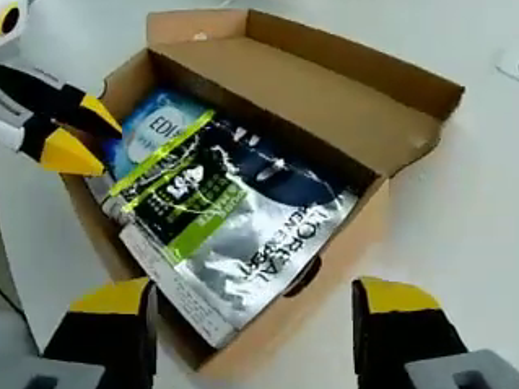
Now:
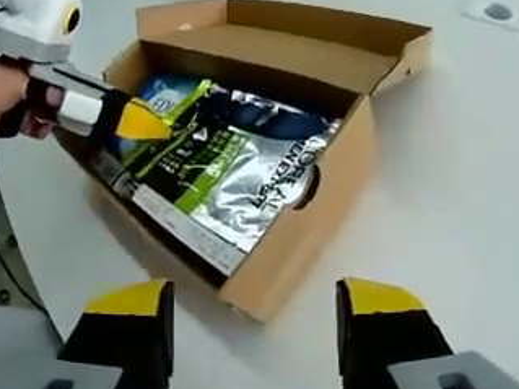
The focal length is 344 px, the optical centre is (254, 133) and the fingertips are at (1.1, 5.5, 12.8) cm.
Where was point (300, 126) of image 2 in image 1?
[304, 190]
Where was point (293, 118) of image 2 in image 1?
[298, 179]
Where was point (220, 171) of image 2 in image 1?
[212, 224]
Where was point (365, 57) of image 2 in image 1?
[386, 106]
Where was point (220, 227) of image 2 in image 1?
[206, 290]
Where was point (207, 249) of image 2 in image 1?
[192, 312]
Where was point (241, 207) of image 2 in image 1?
[230, 272]
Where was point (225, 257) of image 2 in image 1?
[209, 324]
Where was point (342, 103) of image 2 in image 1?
[357, 177]
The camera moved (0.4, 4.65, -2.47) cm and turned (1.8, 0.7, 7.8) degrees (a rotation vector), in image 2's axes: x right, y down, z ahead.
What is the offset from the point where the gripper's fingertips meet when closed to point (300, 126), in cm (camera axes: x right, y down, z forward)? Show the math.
Same point in image 1: (304, 190)
Lens distortion: small
Corrected for the turn = (304, 190) rotated by (-1.8, -0.7, -7.8) degrees = (308, 194)
Parallax in y = 194 - 126 = 68 px
Pixels from centre = 194 - 133 = 61 px
Depth = (focal length × move down - pixels from centre × move ahead) / parallax = (344 × 4.65 - 61 × (-2.47)) / 68 = (1599.6 - (-150.67)) / 68 = 1750.27 / 68 = 25.7 cm
Right of the camera = (x - centre x) × depth / focal length = (300 - 254) × 25.7 / 344 = 3.4 cm
Down from the camera = (y - centre y) × depth / focal length = (126 - 133) × 25.7 / 344 = -0.5 cm
Offset = (right, down, depth) - fingertips = (3.4, -0.5, 25.7) - (1.1, 5.5, 12.8) = (2.3, -6.0, 12.9) cm
Between the fingers? no
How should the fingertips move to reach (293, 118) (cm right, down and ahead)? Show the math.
Same point in image 1: (298, 179)
Lens distortion: small
Corrected for the turn = (298, 179) rotated by (-1.8, -0.7, -7.8) degrees = (301, 184)
Parallax in y = 184 - 118 = 66 px
Pixels from centre = 184 - 133 = 51 px
Depth = (focal length × move down - pixels from centre × move ahead) / parallax = (344 × 4.65 - 51 × (-2.47)) / 66 = (1599.6 - (-125.97)) / 66 = 1725.57 / 66 = 26.1 cm
Right of the camera = (x - centre x) × depth / focal length = (293 - 254) × 26.1 / 344 = 3.0 cm
Down from the camera = (y - centre y) × depth / focal length = (118 - 133) × 26.1 / 344 = -1.1 cm
Offset = (right, down, depth) - fingertips = (3.0, -1.1, 26.1) - (1.1, 5.5, 12.8) = (1.9, -6.6, 13.3) cm
Between the fingers? no
